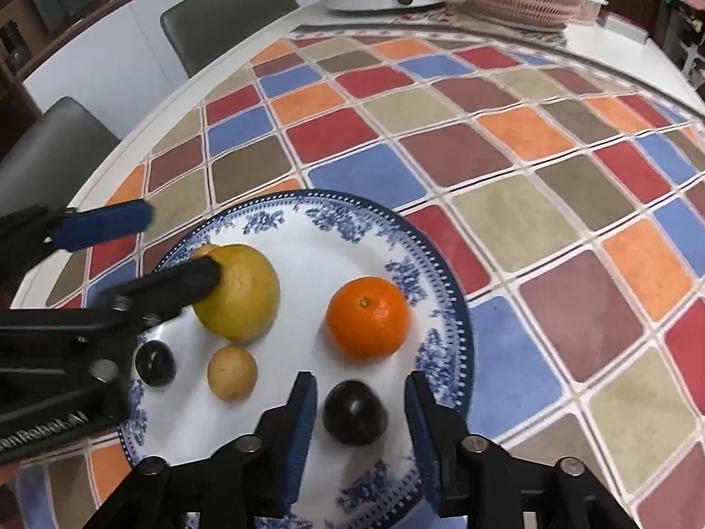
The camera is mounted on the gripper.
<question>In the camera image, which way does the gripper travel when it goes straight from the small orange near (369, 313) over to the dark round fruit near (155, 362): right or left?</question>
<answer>Left.</answer>
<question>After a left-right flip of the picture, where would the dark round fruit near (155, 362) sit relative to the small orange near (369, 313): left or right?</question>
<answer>Right.</answer>
